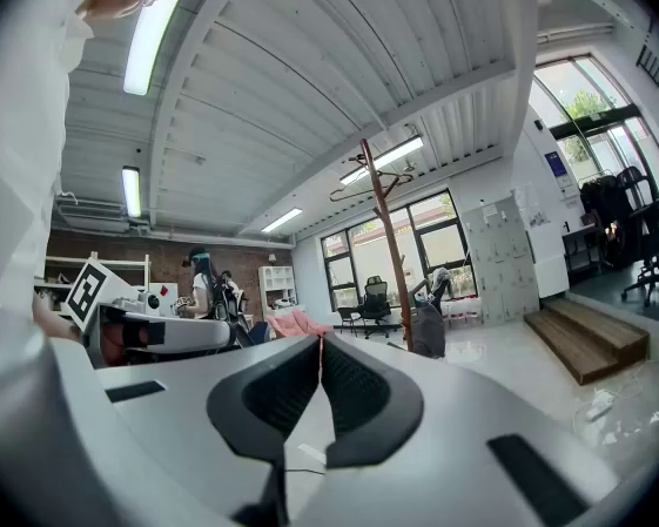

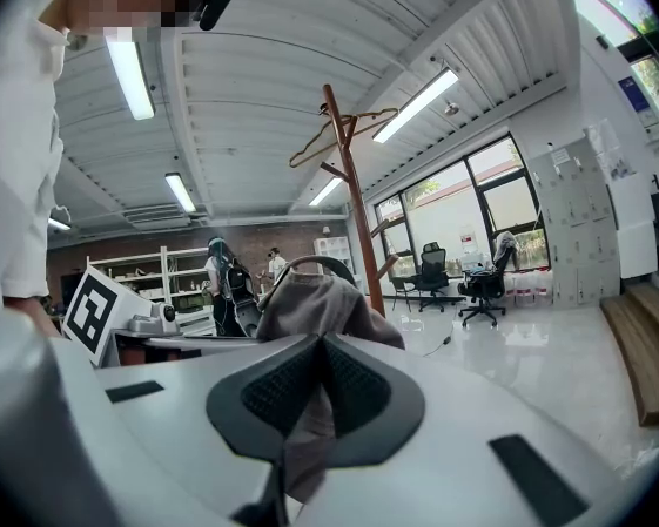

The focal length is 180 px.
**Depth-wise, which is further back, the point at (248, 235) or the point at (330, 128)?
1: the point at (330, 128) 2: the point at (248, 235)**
2

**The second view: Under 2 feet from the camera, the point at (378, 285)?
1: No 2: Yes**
2

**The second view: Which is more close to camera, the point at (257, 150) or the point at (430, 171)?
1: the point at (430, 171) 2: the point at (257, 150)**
2

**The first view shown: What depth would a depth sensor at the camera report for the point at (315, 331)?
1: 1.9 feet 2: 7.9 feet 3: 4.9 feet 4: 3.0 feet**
2

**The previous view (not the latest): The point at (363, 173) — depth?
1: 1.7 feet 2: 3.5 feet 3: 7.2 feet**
3

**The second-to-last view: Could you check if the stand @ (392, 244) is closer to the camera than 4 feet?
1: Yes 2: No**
1

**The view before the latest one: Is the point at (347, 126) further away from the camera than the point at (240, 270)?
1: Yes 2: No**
2

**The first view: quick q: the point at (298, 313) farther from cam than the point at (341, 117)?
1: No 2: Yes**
2

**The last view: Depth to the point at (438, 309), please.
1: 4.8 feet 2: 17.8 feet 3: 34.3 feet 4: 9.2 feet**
4

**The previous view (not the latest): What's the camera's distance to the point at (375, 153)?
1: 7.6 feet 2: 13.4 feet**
1

